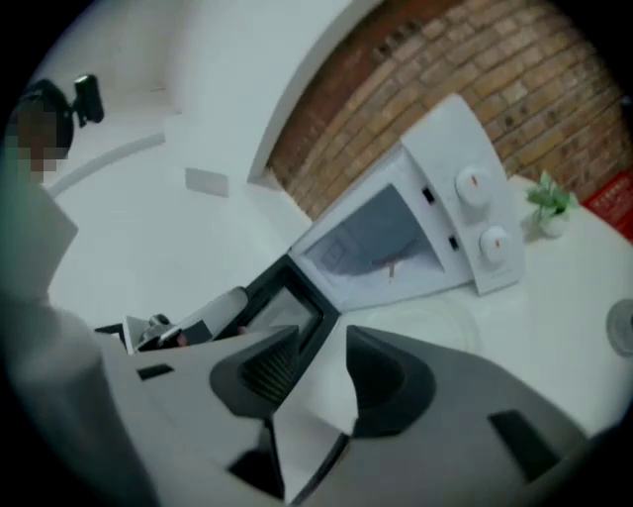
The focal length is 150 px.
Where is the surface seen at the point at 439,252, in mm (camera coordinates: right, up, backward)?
(184, 0, -198)

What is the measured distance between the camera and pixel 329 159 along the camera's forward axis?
1.817 ft

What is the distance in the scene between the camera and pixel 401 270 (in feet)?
1.134

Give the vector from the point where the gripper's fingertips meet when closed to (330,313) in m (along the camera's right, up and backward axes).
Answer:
(0.033, -0.118, -0.291)

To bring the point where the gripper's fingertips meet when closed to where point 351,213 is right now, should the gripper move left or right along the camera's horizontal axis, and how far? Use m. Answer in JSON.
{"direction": "right", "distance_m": 0.058}

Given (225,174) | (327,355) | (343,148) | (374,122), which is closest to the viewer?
(327,355)

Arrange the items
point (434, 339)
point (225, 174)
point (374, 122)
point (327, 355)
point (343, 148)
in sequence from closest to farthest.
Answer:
point (434, 339)
point (327, 355)
point (374, 122)
point (343, 148)
point (225, 174)

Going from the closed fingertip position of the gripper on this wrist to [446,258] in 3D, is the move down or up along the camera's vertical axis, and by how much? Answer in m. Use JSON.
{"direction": "up", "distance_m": 0.042}

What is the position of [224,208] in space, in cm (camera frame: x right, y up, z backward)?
(-50.9, 22.8, -68.6)

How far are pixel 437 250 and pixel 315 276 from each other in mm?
289

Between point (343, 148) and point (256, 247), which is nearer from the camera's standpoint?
point (343, 148)

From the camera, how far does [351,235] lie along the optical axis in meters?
0.577

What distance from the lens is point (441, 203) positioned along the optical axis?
15.3 centimetres

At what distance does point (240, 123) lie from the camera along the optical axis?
1.470 feet

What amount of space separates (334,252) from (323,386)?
392 mm

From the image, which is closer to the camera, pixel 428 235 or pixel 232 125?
pixel 428 235

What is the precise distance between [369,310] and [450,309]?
0.642ft

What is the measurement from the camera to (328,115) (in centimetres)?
44.8

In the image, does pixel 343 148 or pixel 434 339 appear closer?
pixel 434 339

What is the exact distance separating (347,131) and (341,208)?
1.404ft

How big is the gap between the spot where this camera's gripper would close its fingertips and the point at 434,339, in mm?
220

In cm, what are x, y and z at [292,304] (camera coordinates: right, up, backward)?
(-7.4, -13.3, -36.3)

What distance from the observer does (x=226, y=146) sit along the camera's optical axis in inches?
20.39

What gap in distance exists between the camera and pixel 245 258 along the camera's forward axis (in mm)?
665

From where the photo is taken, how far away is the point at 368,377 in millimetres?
76

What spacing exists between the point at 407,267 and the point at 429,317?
0.135 meters

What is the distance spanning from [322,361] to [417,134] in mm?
437
